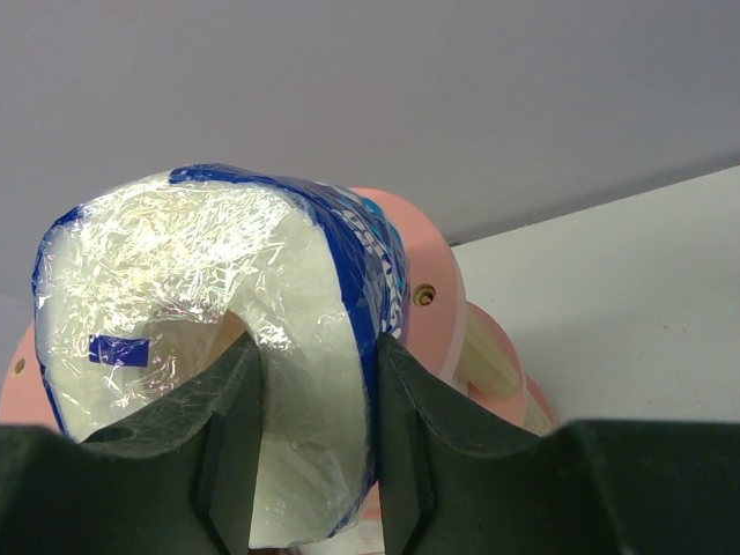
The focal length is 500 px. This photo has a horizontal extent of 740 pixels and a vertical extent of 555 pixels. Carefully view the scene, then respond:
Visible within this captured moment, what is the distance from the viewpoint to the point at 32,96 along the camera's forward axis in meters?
0.442

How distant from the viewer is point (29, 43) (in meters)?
0.396

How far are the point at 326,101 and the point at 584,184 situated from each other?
1.070 feet

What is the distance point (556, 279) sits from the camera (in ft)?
2.025

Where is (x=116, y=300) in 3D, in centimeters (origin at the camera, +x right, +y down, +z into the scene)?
(-6.8, 0.6, 12.8)

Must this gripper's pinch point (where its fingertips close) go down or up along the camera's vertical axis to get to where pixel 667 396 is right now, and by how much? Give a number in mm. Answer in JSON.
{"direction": "down", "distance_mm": 99}

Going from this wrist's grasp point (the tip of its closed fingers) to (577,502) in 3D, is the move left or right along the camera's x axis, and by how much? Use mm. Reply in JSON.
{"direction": "right", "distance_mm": 30}

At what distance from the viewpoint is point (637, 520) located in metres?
0.031

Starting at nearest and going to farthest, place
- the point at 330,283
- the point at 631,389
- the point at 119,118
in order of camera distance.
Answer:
the point at 330,283
the point at 119,118
the point at 631,389

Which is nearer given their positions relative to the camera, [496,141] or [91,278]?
[91,278]

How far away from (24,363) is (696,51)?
25.28 inches

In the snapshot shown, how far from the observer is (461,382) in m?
0.367

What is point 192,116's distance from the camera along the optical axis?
1.568 feet

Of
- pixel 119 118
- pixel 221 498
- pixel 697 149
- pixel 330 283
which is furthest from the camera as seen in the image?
pixel 697 149

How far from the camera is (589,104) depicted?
1.649 feet

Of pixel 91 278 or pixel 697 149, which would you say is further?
pixel 697 149

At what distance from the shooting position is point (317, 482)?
0.419ft

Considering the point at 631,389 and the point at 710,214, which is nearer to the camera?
the point at 631,389

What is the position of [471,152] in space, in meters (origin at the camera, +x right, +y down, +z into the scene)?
(0.107, -0.135, 0.549)

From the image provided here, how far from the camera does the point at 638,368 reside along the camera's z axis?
1.766 feet

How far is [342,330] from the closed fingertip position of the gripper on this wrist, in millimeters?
28

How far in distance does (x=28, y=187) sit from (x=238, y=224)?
56.7 centimetres

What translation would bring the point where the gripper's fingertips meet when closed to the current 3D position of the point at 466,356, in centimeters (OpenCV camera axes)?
(7.9, 3.4, 18.9)

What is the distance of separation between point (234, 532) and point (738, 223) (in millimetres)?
633

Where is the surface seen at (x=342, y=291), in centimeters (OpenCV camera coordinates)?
(-0.7, 0.3, 12.1)

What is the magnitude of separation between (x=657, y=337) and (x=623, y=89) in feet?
0.826
